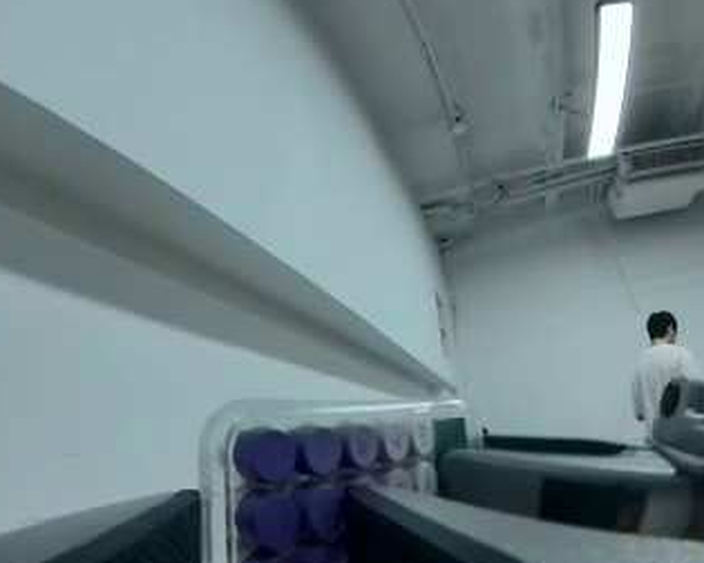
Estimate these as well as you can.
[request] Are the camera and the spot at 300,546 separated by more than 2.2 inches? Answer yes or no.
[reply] Yes
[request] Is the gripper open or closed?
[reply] It is open.
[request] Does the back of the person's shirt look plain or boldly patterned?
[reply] The back of the shirt looks plain, with no bold pattern.
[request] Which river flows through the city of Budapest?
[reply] The Danube flows through Budapest.
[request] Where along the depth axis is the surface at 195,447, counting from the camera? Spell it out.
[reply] Twenty-one inches
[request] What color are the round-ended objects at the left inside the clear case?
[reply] Purple
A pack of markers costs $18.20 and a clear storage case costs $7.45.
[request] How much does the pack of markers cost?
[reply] $18.20
